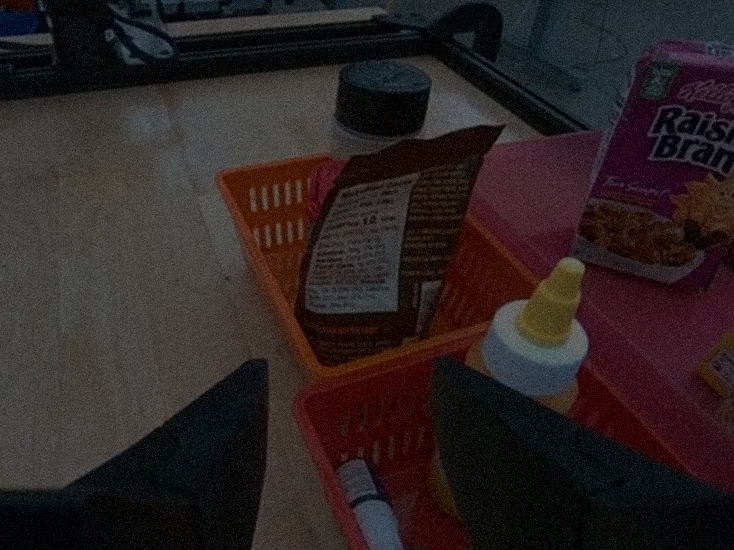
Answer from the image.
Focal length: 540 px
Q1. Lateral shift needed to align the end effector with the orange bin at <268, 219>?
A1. left: 26 millimetres

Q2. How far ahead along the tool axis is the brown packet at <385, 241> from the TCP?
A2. approximately 111 millimetres

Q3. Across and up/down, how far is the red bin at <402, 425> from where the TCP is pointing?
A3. right: 32 millimetres; down: 72 millimetres

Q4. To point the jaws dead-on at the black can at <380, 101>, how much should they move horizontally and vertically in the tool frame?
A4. right: 28 millimetres; up: 48 millimetres

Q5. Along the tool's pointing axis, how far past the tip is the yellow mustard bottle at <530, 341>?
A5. approximately 42 millimetres

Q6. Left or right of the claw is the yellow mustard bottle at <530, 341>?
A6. right

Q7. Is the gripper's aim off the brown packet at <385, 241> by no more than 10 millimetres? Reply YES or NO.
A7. NO

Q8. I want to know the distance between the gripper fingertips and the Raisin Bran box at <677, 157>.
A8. approximately 258 millimetres

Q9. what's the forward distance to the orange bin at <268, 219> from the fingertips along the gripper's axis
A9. approximately 217 millimetres

